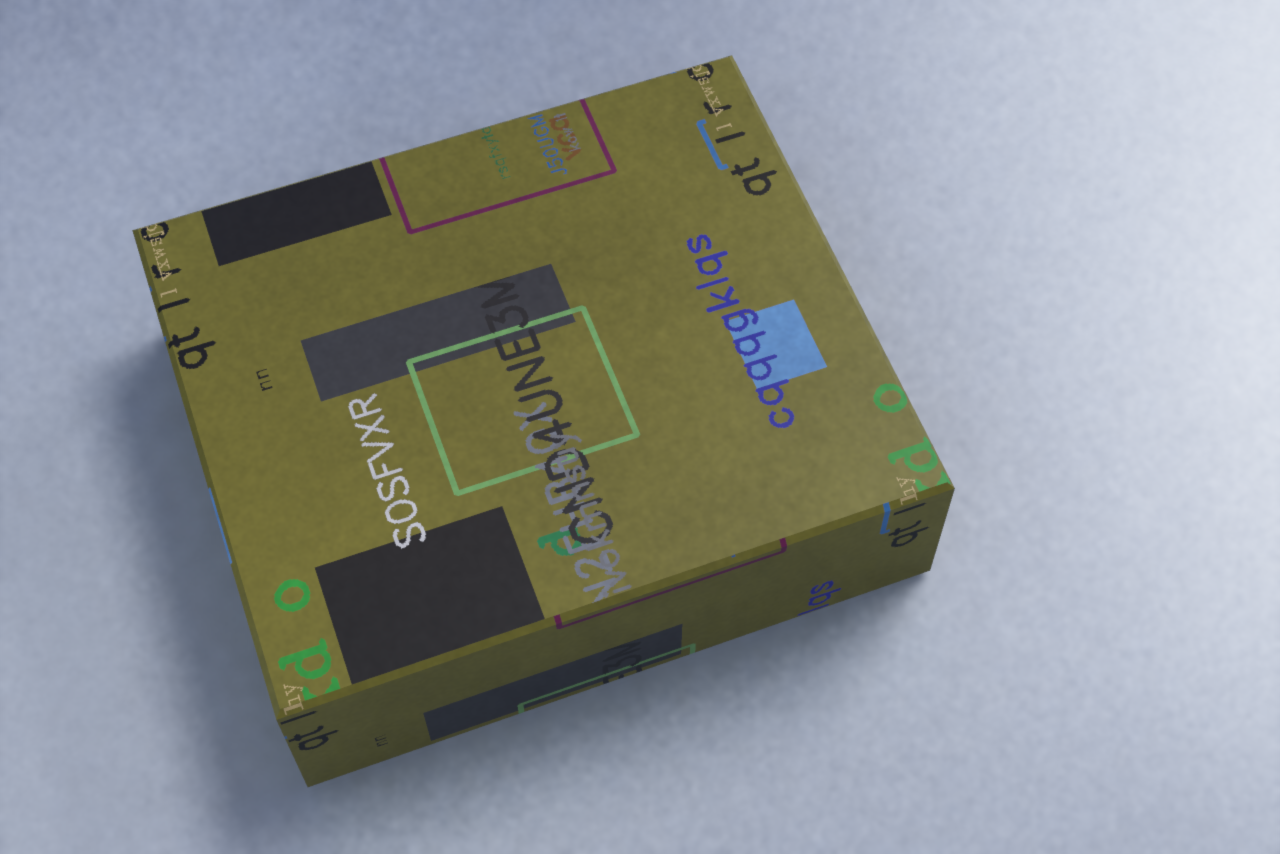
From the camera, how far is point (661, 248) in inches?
10.02

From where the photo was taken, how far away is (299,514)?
0.235m

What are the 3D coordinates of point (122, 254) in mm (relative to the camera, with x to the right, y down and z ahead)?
(-77, -26, 285)

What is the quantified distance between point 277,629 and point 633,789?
5.1 cm

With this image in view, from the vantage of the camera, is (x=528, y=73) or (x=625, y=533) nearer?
(x=625, y=533)

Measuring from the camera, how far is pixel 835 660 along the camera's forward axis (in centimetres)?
25.2

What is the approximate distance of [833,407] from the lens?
0.242 metres

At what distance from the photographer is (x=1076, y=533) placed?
262 millimetres

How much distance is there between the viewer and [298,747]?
231mm

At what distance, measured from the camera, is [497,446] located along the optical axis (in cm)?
24.0

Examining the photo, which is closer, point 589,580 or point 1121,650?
point 589,580

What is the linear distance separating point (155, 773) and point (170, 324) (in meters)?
0.058

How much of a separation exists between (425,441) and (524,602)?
0.026 meters

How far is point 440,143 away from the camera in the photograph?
0.864 ft

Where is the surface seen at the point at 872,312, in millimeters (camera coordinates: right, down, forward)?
(34, -17, 280)

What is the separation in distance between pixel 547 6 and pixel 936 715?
13.3 cm

